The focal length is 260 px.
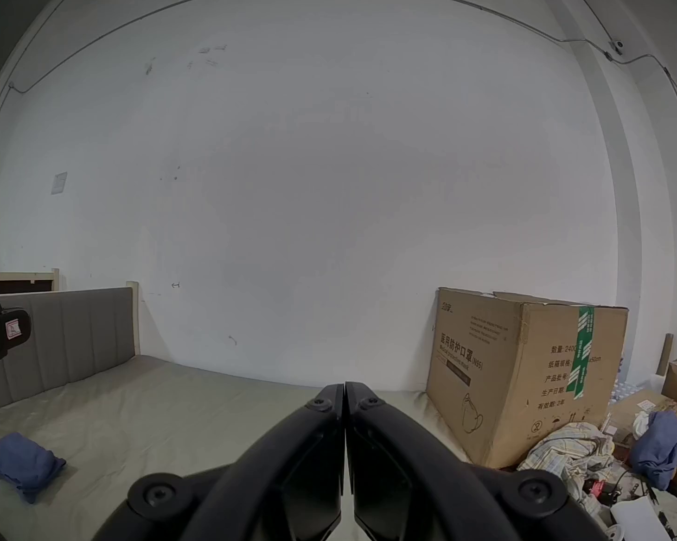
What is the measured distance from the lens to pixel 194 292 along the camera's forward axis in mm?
1159

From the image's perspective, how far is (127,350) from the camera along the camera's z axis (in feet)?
3.387

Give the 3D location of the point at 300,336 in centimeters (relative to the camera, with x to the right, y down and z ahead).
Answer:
(-17.0, 29.7, 114.9)

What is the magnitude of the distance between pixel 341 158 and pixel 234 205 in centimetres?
54.1

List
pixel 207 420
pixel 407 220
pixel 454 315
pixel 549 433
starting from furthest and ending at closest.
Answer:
pixel 407 220 > pixel 454 315 > pixel 207 420 > pixel 549 433

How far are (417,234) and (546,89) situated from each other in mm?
1450

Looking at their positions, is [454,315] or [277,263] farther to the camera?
[277,263]

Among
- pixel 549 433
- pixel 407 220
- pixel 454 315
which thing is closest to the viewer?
pixel 549 433

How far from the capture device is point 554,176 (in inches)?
43.53

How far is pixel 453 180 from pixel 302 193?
0.716 m

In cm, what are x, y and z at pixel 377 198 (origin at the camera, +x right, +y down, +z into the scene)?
(17.4, -32.4, 114.7)

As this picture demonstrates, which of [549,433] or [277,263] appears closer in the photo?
[549,433]

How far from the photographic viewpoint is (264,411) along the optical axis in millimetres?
848

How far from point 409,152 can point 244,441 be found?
1.331 m

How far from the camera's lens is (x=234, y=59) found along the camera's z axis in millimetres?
1166

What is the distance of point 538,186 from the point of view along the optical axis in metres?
1.113

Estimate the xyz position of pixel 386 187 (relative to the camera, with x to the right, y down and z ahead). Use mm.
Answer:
(214, -376, 1146)

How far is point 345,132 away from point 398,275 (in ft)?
2.372

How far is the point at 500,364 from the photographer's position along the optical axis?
0.589 metres

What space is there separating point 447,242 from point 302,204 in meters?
0.686

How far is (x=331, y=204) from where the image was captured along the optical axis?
1.151 metres

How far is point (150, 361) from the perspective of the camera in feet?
3.537
